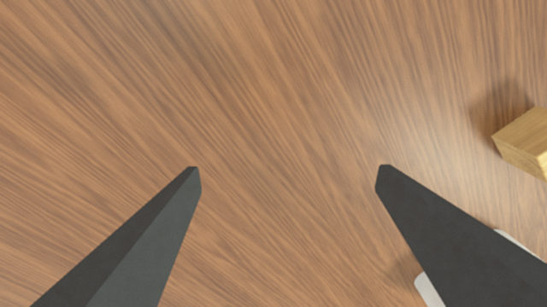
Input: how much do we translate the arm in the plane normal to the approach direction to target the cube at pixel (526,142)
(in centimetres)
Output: right: 18.7 cm / up: 0.1 cm
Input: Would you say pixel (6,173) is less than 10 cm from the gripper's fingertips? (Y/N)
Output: N
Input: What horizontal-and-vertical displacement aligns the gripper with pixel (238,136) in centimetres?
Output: left: 3.6 cm / up: 0.5 cm
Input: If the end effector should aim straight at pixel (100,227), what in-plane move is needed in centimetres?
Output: left: 17.0 cm / down: 8.5 cm
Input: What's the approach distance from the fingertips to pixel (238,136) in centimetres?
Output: 5.7 cm
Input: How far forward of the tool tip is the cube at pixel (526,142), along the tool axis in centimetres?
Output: 4.8 cm
